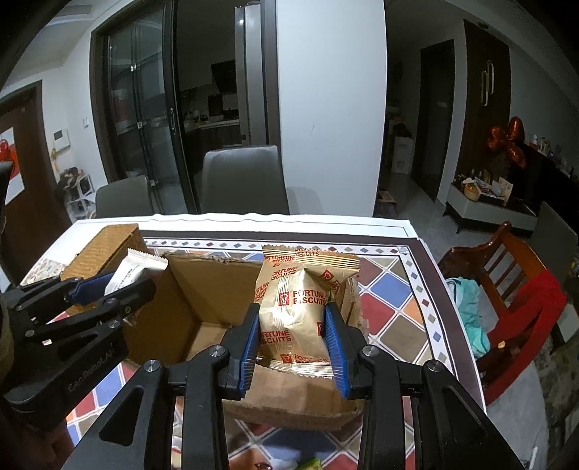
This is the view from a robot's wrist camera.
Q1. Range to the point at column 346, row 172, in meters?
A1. Roughly 1.271 m.

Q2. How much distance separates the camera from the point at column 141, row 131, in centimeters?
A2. Roughly 123.7 cm from the viewpoint.

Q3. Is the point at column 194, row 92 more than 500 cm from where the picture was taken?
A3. Nope.

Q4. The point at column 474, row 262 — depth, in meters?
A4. Its depth is about 0.544 m.

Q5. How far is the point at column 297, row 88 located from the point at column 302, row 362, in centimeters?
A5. Close to 127.3 cm.

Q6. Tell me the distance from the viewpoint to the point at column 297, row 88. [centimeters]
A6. About 97.8 cm from the camera.

